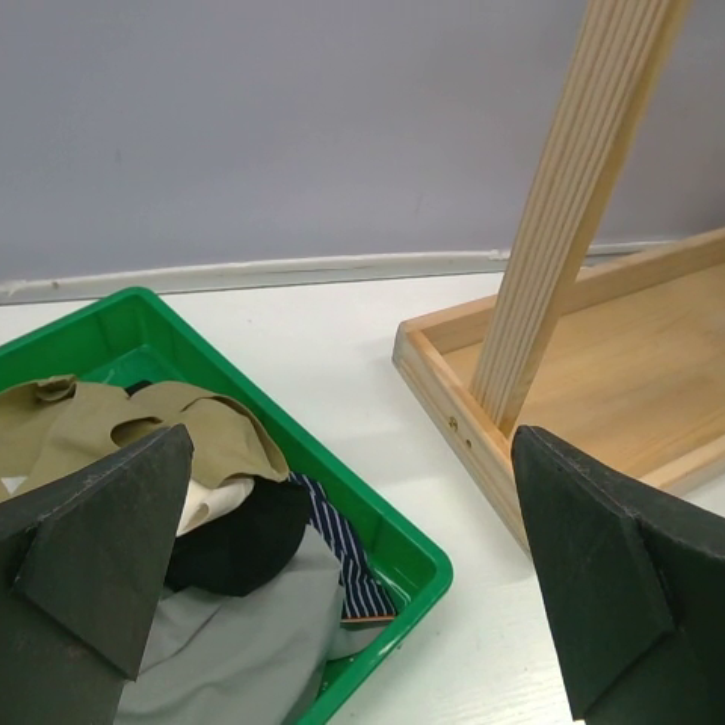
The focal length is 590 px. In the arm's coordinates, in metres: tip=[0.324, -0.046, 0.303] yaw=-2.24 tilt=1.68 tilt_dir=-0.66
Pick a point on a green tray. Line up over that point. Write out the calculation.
Green tray: pixel (126, 339)
Going straight down, the gripper lands at: (327, 709)
Offset right in the image ≈ -0.195 m
Offset up in the image ≈ 0.302 m
Image right, in the arm's axes = (cos(yaw), sin(yaw)) = (cos(-2.24), sin(-2.24)) = (-0.620, -0.784)
Image up, in the arm's axes = (-sin(yaw), cos(yaw)) = (0.784, -0.620)
Move = offset right × image right + offset up × image up = -0.195 × (-0.620, -0.784) + 0.302 × (0.784, -0.620) = (0.358, -0.034) m
New position = tip + move = (0.324, -0.046) + (0.358, -0.034) = (0.682, -0.080) m
Distance to move = √(0.358² + (-0.034)²) = 0.360 m
Lined up to begin with (within 0.02 m)? 0.360 ≥ 0.02, so no
